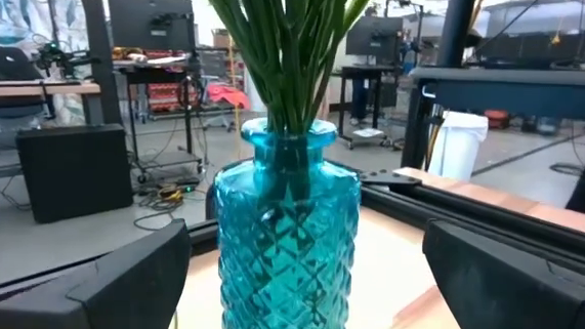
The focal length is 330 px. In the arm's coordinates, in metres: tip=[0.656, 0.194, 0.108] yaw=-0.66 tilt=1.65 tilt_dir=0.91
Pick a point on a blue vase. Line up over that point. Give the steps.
Blue vase: at (288, 256)
Going straight down, the gripper lands at: (311, 234)
Error right in the picture ≈ -0.007 m
Error up in the picture ≈ 0.004 m
Picture right, in the arm's axes = (cos(yaw), sin(yaw)) = (cos(-0.66), sin(-0.66)) = (0.790, -0.613)
Picture up, in the arm's axes = (-sin(yaw), cos(yaw)) = (0.613, 0.790)
Move = error right × picture right + error up × picture up = -0.007 × (0.790, -0.613) + 0.004 × (0.613, 0.790) = (-0.003, 0.007) m
New position = tip + move = (0.656, 0.194) + (-0.003, 0.007) = (0.653, 0.201) m
Distance to move = √((-0.003)² + 0.007²) = 0.008 m
Lined up to begin with (within 0.02 m)? 0.008 < 0.02, so yes
